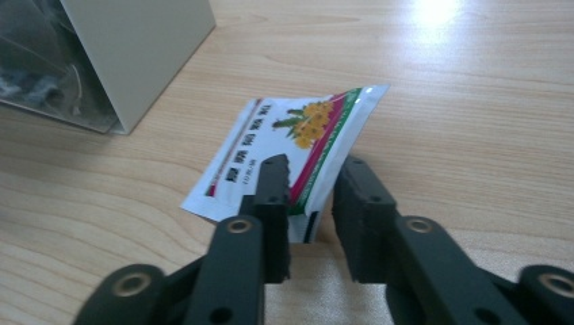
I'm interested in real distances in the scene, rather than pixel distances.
Please estimate how far the point at 360,263 lies from the point at 79,228. Tell me briefly. Answer: Estimated: 5.5 inches.
How far back from the lens is the point at 370,84? Tell me briefly. Answer: Estimated at 6.8 inches.
Could you estimate how far the point at 360,263 is from the camera? Tell me briefly. Answer: I'd say 2.9 inches.
The point at 546,298 vs the point at 536,121, which is nearer the lens? Tell me briefly. Answer: The point at 546,298 is in front.
The point at 536,121 to the point at 370,84, how far? Tell me briefly. Answer: Roughly 3.3 inches in a straight line.
